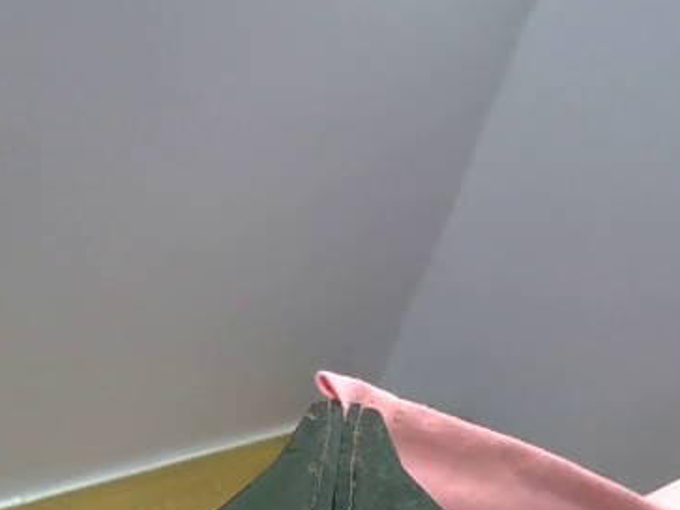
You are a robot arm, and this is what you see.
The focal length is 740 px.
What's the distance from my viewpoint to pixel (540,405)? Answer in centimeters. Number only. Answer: 95.9
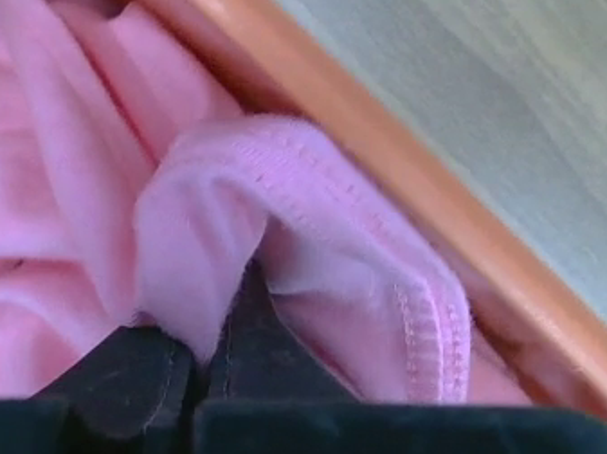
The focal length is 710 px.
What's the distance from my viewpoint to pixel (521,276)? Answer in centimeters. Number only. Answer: 9.9
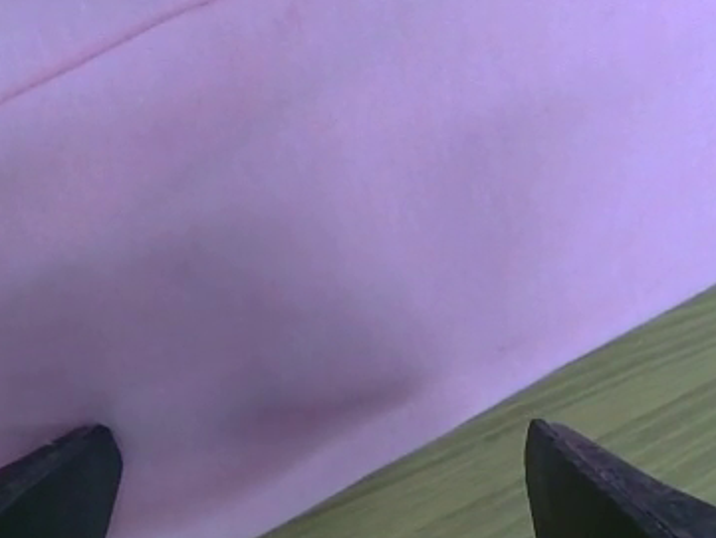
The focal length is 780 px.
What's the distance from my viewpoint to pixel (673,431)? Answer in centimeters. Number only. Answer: 21.3
